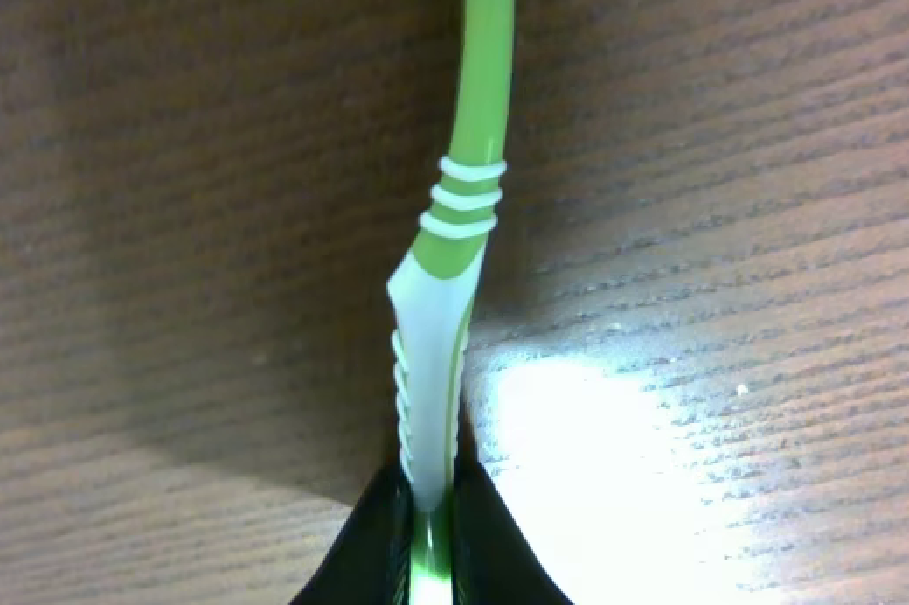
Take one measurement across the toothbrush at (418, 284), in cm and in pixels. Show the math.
True span ≈ 1.1 cm
Endpoints: (389, 281), (474, 291)
Span in the image = √((474 - 389)² + (291 - 281)²) = 86 px
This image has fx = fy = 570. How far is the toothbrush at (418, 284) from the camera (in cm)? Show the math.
Distance = focal length · true span / span in the image = 570 · 1.1 / 86 = 7.3 cm
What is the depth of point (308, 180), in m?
0.08
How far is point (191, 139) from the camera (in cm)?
7.4
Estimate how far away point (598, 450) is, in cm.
9.2
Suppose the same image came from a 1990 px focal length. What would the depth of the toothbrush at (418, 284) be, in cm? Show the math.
Distance = focal length · true span / span in the image = 1990 · 1.1 / 86 = 25.5 cm
